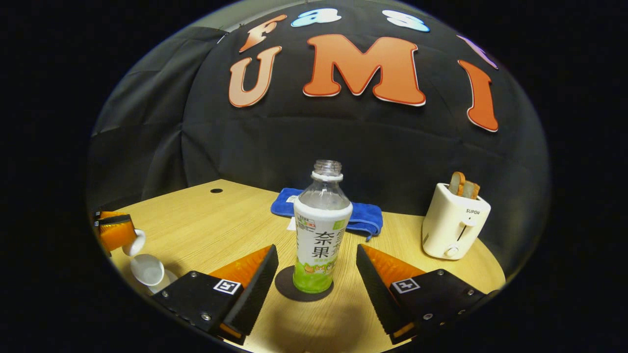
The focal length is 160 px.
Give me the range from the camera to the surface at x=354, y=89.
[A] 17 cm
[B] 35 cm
B
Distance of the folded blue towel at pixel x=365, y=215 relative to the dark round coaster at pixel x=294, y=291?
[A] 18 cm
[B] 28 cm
B
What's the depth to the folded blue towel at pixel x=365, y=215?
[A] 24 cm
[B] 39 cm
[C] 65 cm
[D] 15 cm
B
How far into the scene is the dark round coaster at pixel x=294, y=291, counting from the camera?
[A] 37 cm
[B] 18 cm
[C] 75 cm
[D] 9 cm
B
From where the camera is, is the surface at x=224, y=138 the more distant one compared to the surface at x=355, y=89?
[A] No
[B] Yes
B
